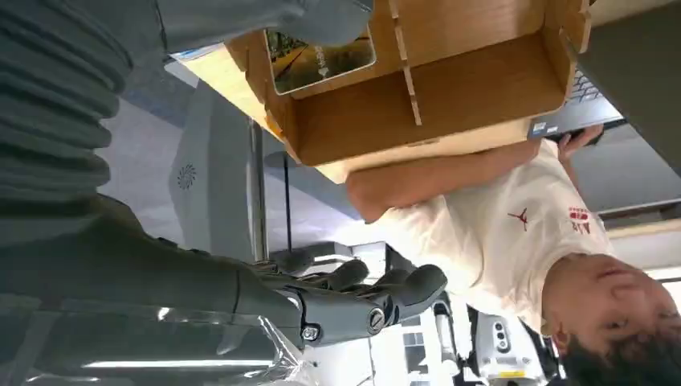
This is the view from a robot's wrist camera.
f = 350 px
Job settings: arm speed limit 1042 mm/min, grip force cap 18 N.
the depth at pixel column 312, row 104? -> 30.0 cm
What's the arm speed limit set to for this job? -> The arm speed limit is 1042 mm/min.
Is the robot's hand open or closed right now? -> The dark robotic hand in the middle looks open, with its fingers stretched out.
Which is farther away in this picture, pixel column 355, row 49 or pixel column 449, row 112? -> pixel column 449, row 112
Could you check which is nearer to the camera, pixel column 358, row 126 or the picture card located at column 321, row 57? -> the picture card located at column 321, row 57
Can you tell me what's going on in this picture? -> A dark robotic arm and hand reach out near a divided wooden tray holding a picture card, while a person in a white T-shirt sits behind it at a laptop.
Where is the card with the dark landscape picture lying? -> It is in one of the compartments of the wooden tray.
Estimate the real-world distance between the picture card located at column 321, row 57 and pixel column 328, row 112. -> 11.4 cm
